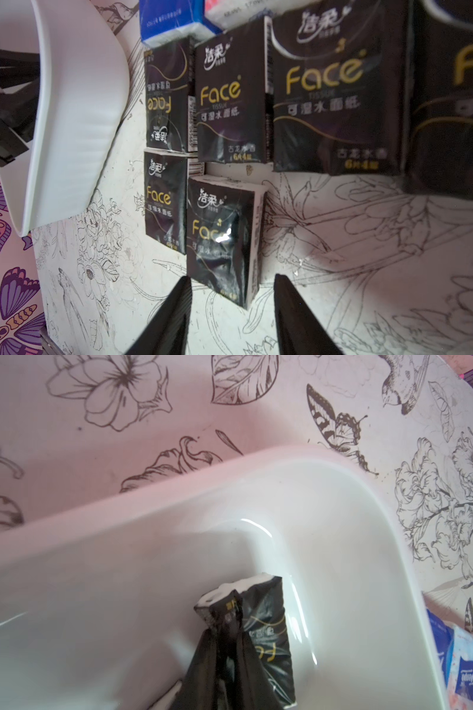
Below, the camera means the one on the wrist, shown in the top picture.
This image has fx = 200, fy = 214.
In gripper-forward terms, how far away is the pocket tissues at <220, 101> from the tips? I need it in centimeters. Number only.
4.6
